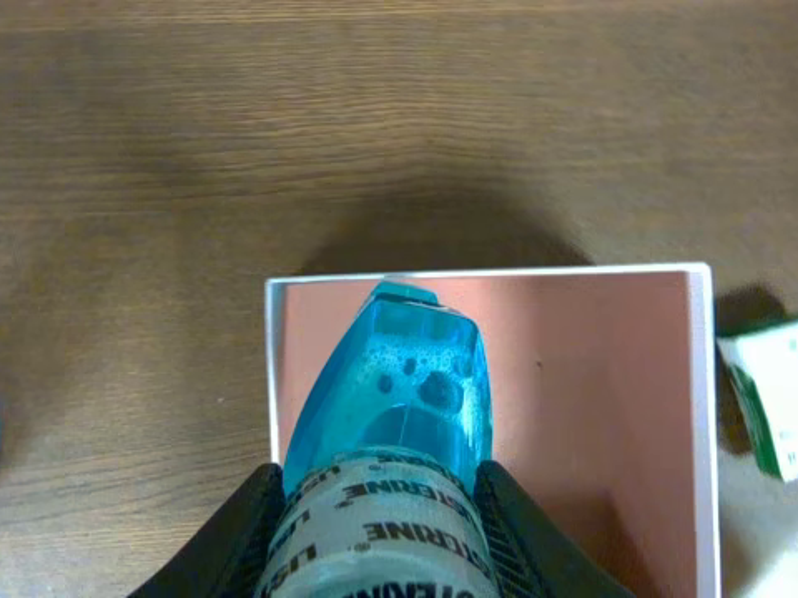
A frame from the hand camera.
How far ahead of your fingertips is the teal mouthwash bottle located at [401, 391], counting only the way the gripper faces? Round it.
Around 0.01 m forward.
